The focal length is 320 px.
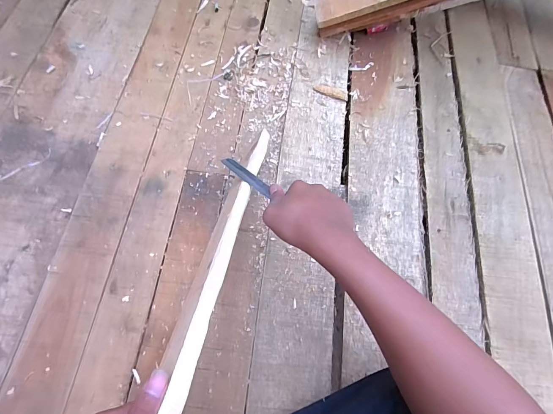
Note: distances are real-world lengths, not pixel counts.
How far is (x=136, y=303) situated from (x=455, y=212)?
550 millimetres

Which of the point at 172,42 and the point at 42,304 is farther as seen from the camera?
the point at 172,42

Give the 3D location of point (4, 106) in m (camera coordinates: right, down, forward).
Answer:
(-0.526, -0.194, 0.617)

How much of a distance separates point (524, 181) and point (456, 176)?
12.1 centimetres

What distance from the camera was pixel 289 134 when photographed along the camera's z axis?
1.957 feet

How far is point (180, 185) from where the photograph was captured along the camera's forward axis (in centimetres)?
56.0

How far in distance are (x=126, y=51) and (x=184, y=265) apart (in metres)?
0.49

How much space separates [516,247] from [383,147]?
279 millimetres

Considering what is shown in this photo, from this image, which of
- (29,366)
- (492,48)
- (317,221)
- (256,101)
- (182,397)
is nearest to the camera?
(182,397)

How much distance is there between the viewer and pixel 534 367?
0.46 meters

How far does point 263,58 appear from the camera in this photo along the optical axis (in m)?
0.68

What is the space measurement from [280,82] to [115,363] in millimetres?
569

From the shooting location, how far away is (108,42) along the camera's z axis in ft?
2.27

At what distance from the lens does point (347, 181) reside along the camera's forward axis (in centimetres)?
58.5

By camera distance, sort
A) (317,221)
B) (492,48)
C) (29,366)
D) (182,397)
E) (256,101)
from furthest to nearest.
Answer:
(492,48), (256,101), (29,366), (317,221), (182,397)

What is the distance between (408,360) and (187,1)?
83.8cm

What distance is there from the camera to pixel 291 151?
1.914 feet

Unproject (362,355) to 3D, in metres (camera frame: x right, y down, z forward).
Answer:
(0.127, 0.221, 0.473)

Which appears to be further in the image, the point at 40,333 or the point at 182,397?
the point at 40,333

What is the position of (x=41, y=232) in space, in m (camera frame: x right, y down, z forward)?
(-0.384, 0.042, 0.522)

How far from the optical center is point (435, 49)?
2.365 feet

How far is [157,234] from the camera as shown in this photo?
20.52 inches
